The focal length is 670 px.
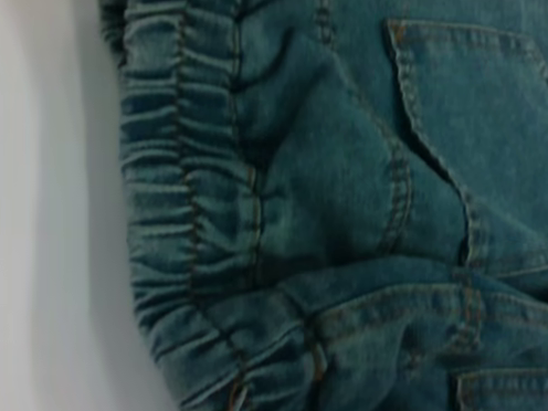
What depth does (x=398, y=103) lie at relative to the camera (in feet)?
0.873

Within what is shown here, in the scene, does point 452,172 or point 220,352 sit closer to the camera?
point 220,352

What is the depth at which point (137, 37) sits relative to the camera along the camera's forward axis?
0.639 ft

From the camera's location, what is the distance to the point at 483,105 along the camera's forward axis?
0.300m

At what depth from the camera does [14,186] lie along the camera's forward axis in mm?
180

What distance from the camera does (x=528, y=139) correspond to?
316 mm

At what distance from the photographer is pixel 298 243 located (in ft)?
0.693

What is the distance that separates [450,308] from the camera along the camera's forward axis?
0.231 m

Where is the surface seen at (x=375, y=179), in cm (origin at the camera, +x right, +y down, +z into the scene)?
(3.4, -0.9, 22.6)

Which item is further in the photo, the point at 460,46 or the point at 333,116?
the point at 460,46

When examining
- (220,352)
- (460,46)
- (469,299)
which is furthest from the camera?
(460,46)

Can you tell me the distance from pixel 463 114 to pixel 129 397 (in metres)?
0.184

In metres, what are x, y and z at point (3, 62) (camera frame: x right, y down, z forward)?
(-0.074, -0.039, 0.185)

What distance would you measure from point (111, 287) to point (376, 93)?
0.419 feet

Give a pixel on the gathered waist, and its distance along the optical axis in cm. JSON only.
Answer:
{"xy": [193, 227], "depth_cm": 19.4}

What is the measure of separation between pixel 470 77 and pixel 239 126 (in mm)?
133

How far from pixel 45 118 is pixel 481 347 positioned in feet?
0.549

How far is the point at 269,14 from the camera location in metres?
0.223
